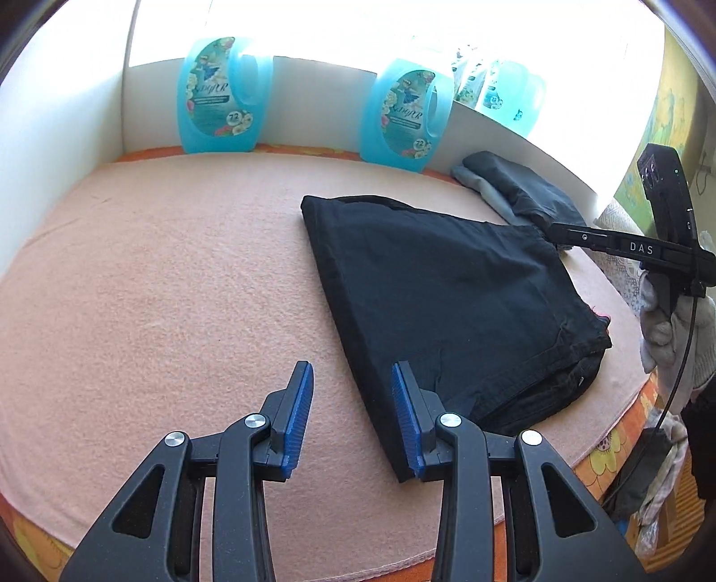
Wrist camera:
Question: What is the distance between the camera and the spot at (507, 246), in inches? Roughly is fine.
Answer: Looks like 11 inches.

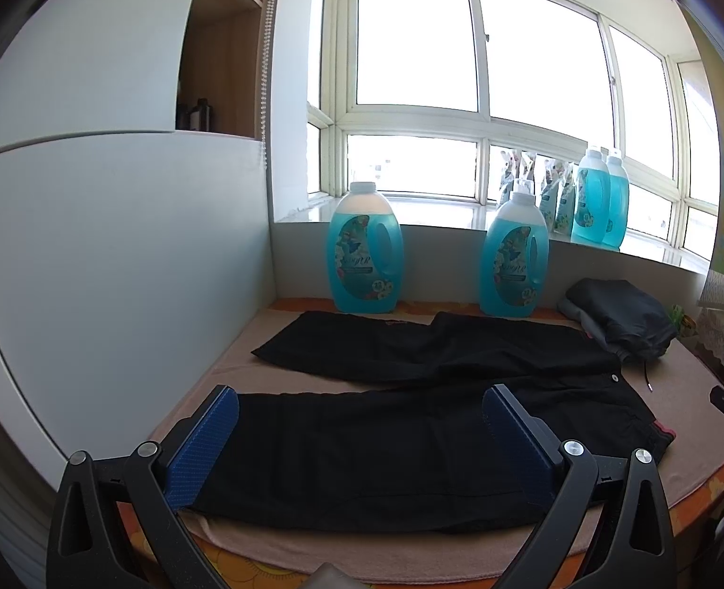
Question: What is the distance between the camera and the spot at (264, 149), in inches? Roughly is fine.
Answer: Looks like 23 inches.

